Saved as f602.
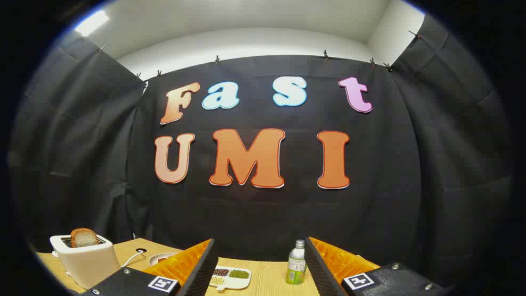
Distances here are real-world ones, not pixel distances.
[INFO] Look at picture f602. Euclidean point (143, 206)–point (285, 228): 906 millimeters
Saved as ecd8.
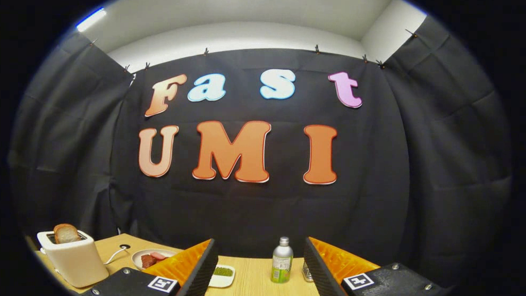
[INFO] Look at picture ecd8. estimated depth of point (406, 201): 695 millimeters
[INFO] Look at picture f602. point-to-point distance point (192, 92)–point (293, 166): 868 millimeters
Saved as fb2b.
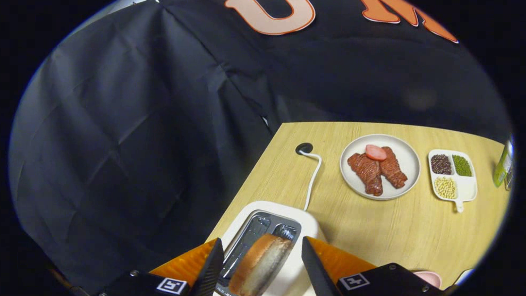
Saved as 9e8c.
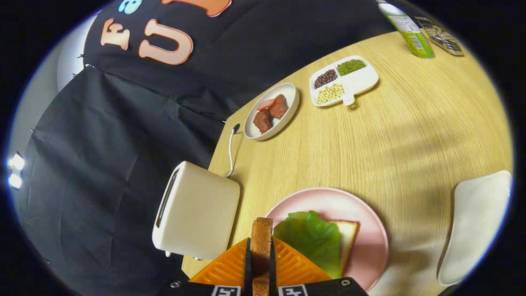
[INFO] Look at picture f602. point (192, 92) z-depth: 1075 millimeters
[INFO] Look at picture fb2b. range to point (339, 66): 503 millimeters
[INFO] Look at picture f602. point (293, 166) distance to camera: 810 millimeters
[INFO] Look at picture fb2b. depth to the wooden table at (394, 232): 226 millimeters
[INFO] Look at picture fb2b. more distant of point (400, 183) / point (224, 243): point (400, 183)
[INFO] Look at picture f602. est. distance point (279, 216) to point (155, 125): 1019 millimeters
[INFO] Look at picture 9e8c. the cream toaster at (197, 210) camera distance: 304 millimeters
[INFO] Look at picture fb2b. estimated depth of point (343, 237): 274 millimeters
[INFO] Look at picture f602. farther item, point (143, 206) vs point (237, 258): point (143, 206)
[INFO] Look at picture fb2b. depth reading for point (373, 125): 480 millimeters
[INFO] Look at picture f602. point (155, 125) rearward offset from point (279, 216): 298 millimeters
